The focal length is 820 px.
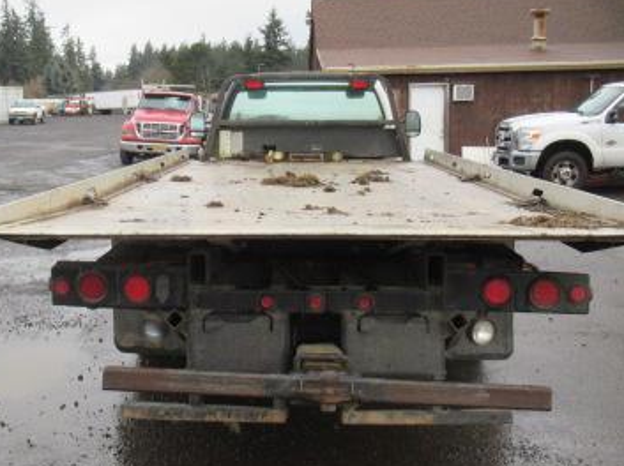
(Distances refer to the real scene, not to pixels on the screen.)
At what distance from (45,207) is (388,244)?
1.63 metres

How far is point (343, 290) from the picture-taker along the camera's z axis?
11.5 feet

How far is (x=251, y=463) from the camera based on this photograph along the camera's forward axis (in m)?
4.24

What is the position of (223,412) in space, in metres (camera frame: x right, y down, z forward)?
(-0.37, 0.76, 3.43)

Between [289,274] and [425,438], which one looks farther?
[425,438]

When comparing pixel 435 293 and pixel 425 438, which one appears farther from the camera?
pixel 425 438

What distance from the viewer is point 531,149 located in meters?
14.8

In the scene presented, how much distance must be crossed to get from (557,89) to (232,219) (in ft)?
66.3

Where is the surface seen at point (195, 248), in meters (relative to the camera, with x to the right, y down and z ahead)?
(-0.50, 0.06, 3.50)

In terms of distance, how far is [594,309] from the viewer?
742 centimetres

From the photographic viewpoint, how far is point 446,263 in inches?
139

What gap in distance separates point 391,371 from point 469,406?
1.16 feet

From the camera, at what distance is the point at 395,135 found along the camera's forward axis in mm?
7344

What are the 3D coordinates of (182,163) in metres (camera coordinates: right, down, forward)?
(-1.09, -0.59, 6.86)

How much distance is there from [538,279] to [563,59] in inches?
800

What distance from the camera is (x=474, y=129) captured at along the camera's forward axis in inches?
880

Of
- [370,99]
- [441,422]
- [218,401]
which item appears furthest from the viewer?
[370,99]

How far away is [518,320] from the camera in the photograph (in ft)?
23.0

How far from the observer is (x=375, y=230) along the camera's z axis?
3155mm

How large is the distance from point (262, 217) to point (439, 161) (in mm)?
3665

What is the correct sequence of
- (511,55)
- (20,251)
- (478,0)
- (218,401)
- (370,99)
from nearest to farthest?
(218,401)
(370,99)
(20,251)
(511,55)
(478,0)

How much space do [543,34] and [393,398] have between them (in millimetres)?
22549

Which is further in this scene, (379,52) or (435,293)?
(379,52)
